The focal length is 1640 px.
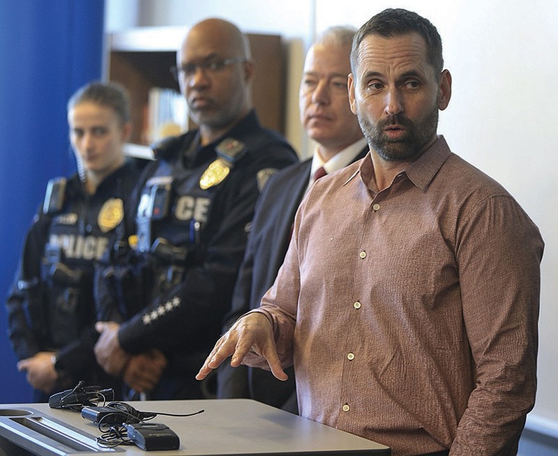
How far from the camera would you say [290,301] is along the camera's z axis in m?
3.24

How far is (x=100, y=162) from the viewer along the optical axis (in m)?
5.84

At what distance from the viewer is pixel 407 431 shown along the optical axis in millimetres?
2798

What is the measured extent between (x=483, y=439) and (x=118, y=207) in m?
3.24

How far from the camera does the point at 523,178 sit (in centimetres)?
377

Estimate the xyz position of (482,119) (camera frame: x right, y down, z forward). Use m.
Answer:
(0.50, -0.26, 4.00)

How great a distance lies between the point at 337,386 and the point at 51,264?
9.92 ft

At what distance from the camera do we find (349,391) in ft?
9.48

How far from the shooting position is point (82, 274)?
5677 mm

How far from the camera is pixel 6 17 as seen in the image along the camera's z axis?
7147 millimetres

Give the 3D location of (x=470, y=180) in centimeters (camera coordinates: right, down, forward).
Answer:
(33, -8, 284)

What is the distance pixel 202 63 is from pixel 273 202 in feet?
3.05

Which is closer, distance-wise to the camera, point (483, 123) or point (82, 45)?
point (483, 123)

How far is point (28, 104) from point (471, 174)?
4.59 m

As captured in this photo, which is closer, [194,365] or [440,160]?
[440,160]

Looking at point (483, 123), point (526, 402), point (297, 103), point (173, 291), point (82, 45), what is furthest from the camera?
point (82, 45)

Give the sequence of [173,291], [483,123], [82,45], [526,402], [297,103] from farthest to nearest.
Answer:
[82,45]
[297,103]
[173,291]
[483,123]
[526,402]

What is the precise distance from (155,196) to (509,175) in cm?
154

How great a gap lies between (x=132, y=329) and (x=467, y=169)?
7.52ft

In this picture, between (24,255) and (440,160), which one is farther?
(24,255)

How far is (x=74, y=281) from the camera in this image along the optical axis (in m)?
5.67

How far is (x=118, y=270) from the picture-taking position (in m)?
5.29

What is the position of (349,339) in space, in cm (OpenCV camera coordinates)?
(13, 20, 292)
